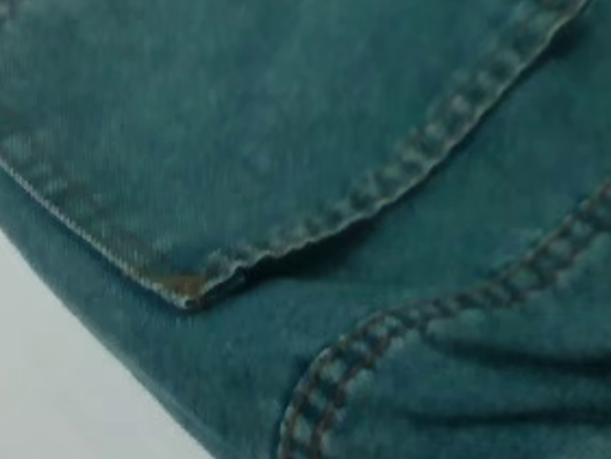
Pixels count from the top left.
distance from camera to the spot at pixel (477, 388)?
Its depth is about 9.7 in.
Work out how far the spot at pixel (68, 155) is from the spot at pixel (355, 253).
3.2 in or so.
The spot at pixel (442, 101) — depth?
It's roughly 11.4 in from the lens.
the depth at the spot at pixel (377, 303)?
10.5 in or so.
Work out how far the spot at pixel (68, 155) is from the camera's viewpoint.
Its depth is about 12.5 in.
